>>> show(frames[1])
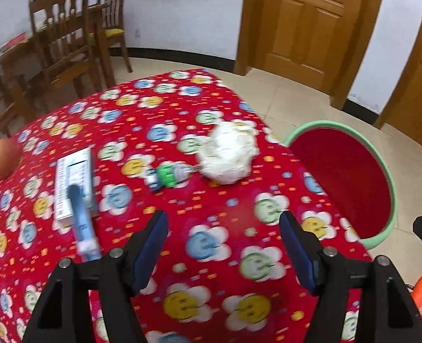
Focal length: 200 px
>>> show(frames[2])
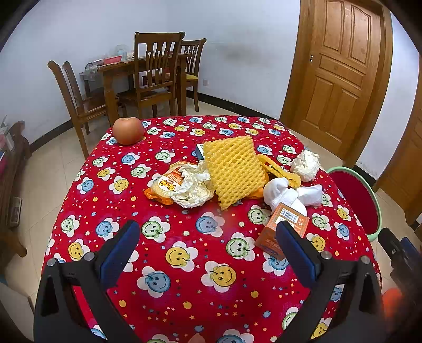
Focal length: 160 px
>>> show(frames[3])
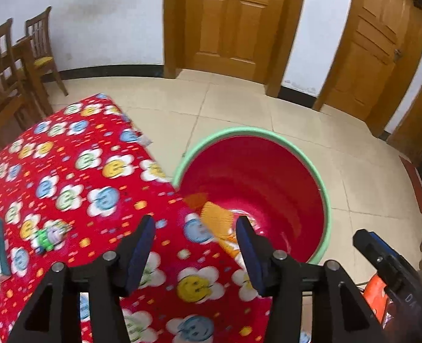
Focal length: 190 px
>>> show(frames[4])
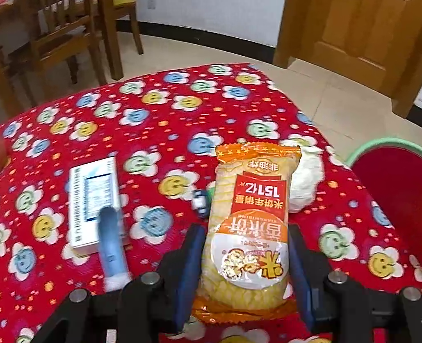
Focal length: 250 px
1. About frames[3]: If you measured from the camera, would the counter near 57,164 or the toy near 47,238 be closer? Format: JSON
{"estimate": "toy"}
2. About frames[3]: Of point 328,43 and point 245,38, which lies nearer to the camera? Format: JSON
{"estimate": "point 328,43"}
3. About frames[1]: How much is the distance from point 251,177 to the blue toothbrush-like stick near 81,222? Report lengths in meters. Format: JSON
{"estimate_m": 0.182}
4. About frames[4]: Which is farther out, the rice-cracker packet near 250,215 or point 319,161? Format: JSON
{"estimate": "point 319,161"}
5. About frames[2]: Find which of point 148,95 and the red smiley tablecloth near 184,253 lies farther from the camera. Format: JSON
{"estimate": "point 148,95"}
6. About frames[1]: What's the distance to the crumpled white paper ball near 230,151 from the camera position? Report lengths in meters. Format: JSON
{"estimate_m": 0.182}
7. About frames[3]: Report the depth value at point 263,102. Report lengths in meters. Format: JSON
{"estimate_m": 1.376}
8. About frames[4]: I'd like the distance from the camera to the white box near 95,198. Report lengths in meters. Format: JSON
{"estimate_m": 0.209}
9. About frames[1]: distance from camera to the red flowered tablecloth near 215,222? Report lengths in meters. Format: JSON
{"estimate_m": 0.182}
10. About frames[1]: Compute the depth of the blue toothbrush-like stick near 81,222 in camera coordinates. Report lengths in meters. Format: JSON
{"estimate_m": 0.152}
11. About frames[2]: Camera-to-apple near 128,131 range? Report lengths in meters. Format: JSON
{"estimate_m": 0.319}
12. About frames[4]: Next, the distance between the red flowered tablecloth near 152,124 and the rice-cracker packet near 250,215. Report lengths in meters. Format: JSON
{"estimate_m": 0.227}
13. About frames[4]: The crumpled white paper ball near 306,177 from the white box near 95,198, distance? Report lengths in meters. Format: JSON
{"estimate_m": 0.183}
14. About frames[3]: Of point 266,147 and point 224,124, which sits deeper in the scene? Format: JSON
{"estimate": "point 224,124"}
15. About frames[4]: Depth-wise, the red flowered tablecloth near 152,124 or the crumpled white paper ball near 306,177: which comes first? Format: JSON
{"estimate": "crumpled white paper ball"}
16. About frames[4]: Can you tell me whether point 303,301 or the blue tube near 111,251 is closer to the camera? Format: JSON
{"estimate": "point 303,301"}
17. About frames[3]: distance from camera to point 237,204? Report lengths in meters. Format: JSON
{"estimate_m": 0.460}
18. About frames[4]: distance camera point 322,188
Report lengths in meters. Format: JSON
{"estimate_m": 0.236}
